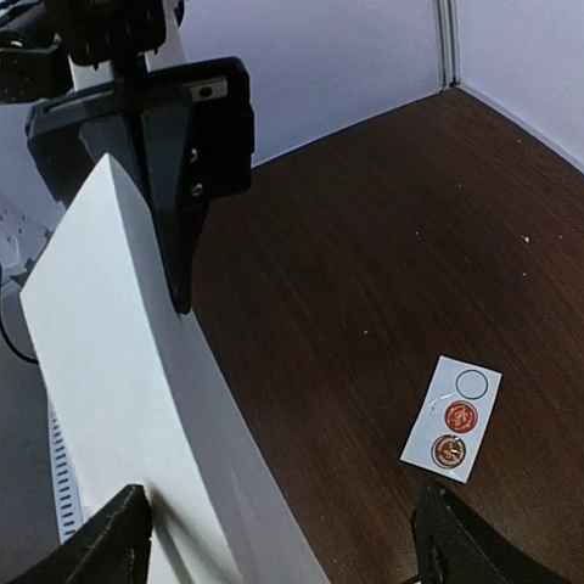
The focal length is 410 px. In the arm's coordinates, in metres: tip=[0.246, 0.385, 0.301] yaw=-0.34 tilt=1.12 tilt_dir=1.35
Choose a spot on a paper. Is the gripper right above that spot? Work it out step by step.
Paper: pixel (447, 432)
Where the gripper would land: (366, 551)
Error right in the image: about 0.086 m
Error up in the image: about 0.099 m
Image right, in the arm's axes = (cos(yaw), sin(yaw)) = (cos(-0.34), sin(-0.34)) = (0.943, -0.333)
Image up, in the arm's axes = (-sin(yaw), cos(yaw)) = (0.333, 0.943)
Move = error right * image right + error up * image up = 0.086 * (0.943, -0.333) + 0.099 * (0.333, 0.943) = (0.114, 0.065) m
New position = tip + move = (0.246, 0.385) + (0.114, 0.065) = (0.360, 0.450) m
Length of the move = sqrt(0.114^2 + 0.065^2) = 0.131 m
Lined up (within 0.02 m)? 0.131 >= 0.02, so no
